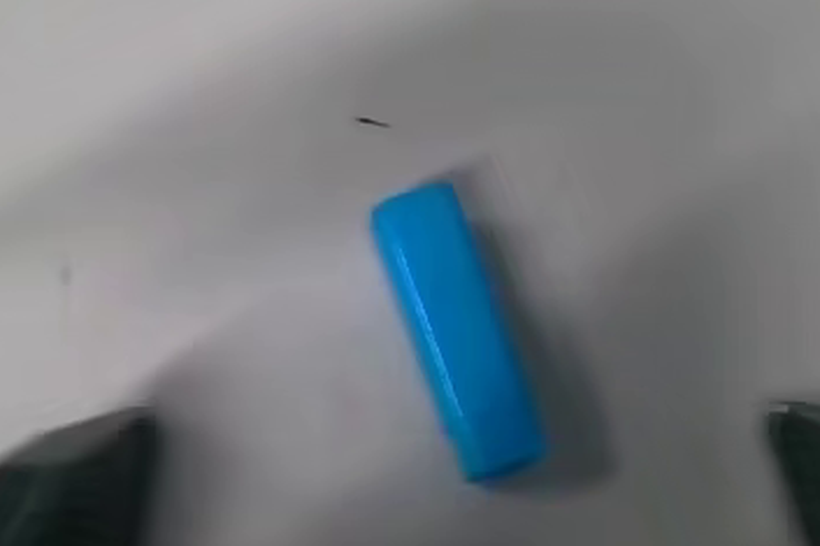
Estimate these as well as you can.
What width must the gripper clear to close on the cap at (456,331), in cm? Around 1.0 centimetres
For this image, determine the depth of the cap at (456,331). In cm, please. Around 10.1 centimetres
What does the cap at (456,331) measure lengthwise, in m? Around 0.034 metres
